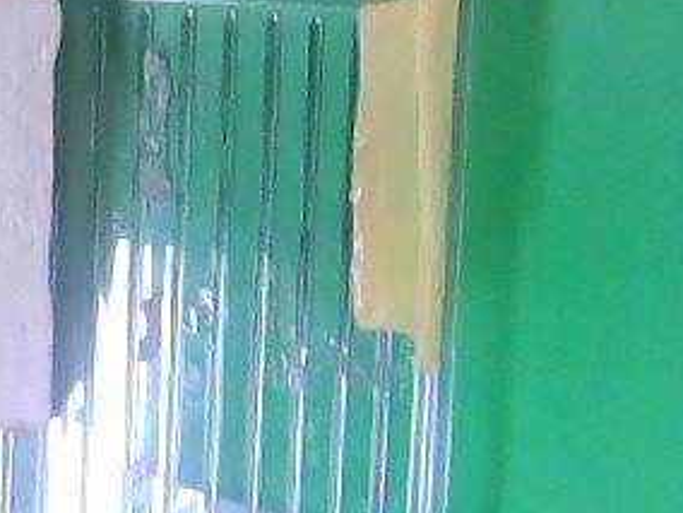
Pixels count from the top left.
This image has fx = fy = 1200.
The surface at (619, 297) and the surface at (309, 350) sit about 8.2 centimetres from each other.
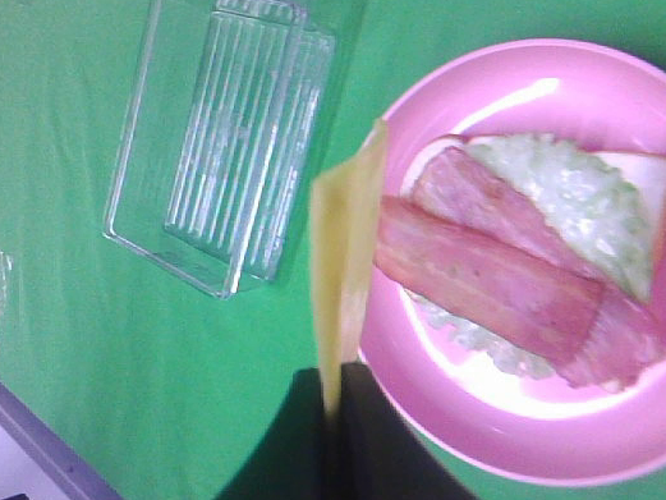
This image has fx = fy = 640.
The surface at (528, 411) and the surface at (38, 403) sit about 44.4 centimetres from each other.
